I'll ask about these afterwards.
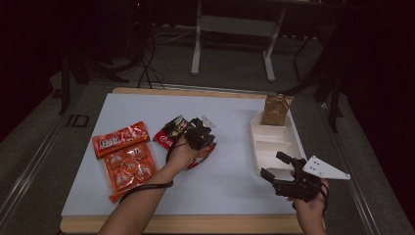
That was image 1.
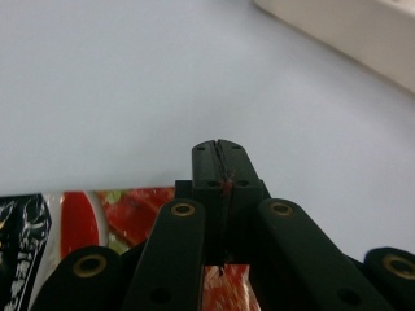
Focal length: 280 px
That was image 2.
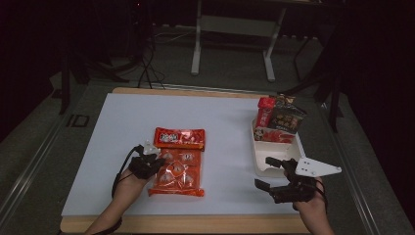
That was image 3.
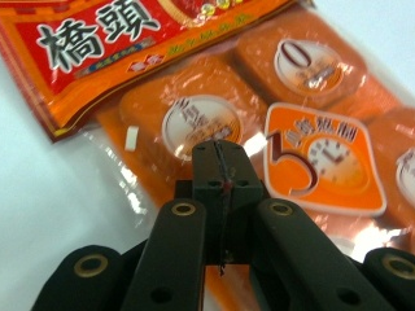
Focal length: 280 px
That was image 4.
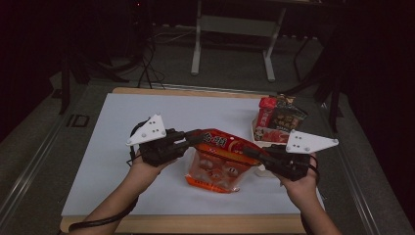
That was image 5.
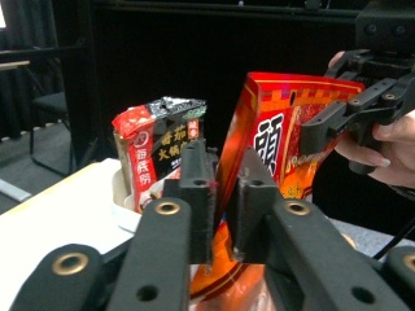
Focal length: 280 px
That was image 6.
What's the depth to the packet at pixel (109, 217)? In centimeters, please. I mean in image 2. 12.1 centimetres.
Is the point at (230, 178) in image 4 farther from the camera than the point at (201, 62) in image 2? No.
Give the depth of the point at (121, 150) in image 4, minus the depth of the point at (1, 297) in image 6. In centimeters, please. -20.0 centimetres.
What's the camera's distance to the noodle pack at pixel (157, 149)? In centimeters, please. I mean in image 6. 42.2 centimetres.
